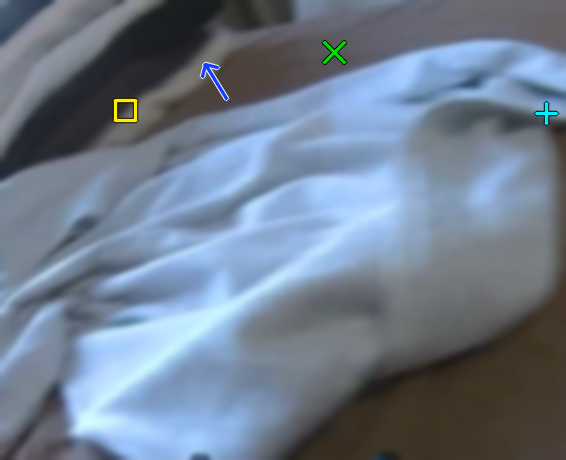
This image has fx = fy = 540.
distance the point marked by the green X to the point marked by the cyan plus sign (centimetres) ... 30.9
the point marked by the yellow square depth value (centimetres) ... 59.9
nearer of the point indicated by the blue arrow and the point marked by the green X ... point marked by the green X
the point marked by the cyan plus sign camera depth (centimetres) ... 28.6
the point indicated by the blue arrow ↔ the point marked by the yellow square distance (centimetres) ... 12.1
